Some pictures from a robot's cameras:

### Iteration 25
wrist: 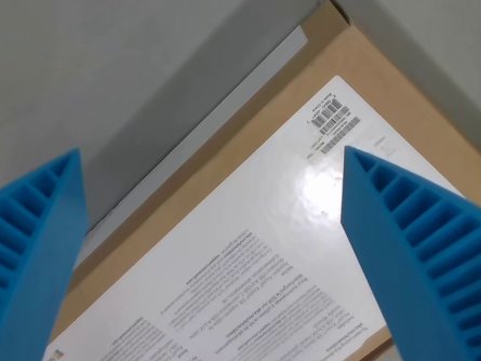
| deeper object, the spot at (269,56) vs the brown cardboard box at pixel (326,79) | the spot at (269,56) |

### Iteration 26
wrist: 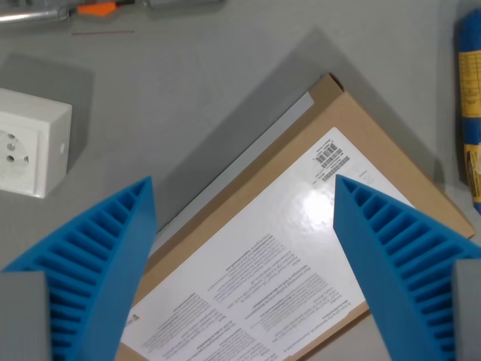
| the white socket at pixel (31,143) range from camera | 31.3 cm |
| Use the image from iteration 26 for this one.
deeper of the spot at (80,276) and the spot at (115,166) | the spot at (115,166) |
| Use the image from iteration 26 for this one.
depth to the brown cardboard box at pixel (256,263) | 34.6 cm |
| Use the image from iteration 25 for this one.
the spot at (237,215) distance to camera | 33.3 cm |
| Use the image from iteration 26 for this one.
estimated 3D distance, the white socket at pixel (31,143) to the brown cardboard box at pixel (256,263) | 18.0 cm |
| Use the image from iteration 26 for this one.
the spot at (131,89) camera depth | 34.9 cm |
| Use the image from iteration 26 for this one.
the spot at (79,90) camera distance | 34.9 cm |
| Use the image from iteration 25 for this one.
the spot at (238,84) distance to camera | 36.6 cm |
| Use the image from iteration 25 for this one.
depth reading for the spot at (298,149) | 31.8 cm |
